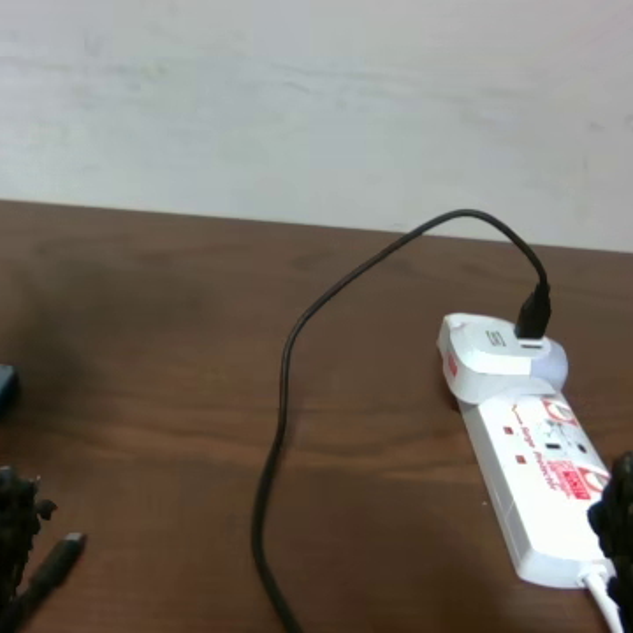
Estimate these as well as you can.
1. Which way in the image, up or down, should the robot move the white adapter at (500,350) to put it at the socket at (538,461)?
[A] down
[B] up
A
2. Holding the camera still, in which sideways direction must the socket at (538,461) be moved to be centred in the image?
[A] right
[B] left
B
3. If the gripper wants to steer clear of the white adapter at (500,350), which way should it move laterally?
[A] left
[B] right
A
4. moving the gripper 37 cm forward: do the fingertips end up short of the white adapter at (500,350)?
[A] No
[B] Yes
A
